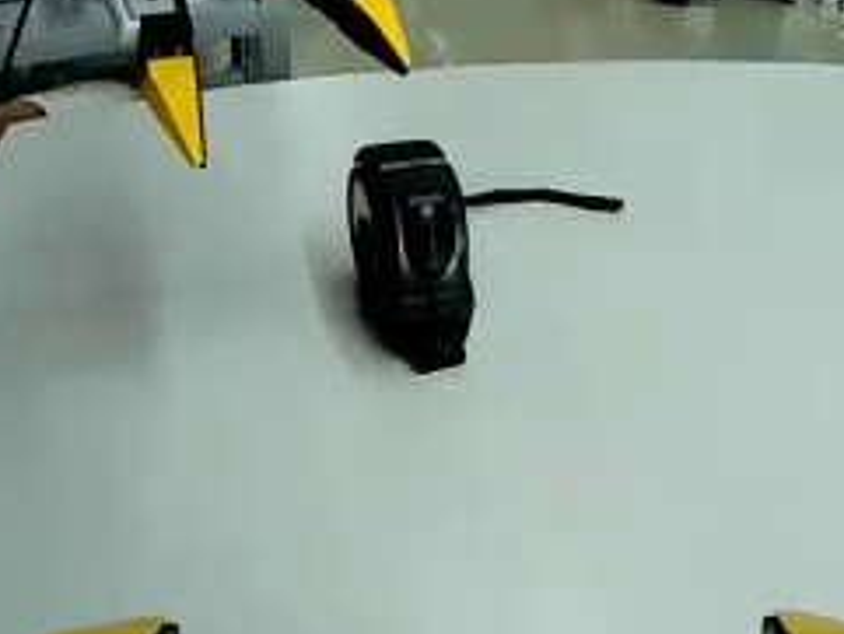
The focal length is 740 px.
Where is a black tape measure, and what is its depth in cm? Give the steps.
Pixel: (407, 208)
Edge pixels: (398, 141), (423, 367)
Size in pixels = √((423 - 398)² + (367 - 141)²) = 227 px
Actual size ≈ 10.7 cm
Depth = focal length × actual size / size in pixels = 740 × 10.7 / 227 = 34.9 cm
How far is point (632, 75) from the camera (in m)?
0.747
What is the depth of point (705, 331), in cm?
38.9
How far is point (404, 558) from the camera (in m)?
0.260
